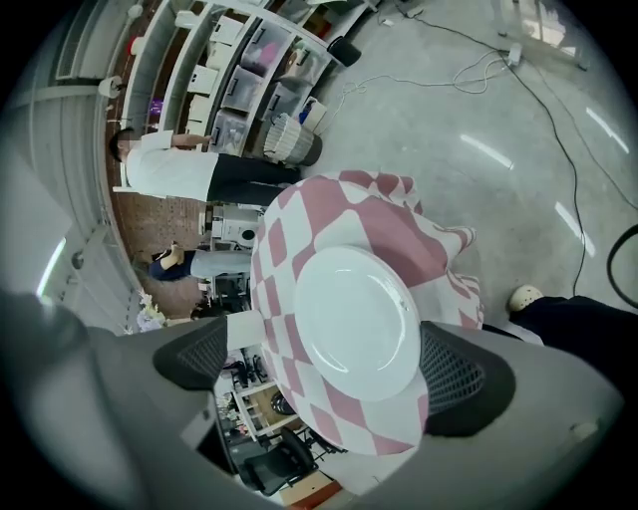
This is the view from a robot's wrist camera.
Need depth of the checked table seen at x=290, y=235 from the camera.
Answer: About 8.4 inches.
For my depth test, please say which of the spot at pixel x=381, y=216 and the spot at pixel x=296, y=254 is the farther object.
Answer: The spot at pixel x=296, y=254.
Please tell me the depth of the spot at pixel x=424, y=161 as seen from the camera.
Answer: About 23.2 inches.
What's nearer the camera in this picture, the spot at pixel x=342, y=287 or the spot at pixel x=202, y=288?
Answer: The spot at pixel x=342, y=287.
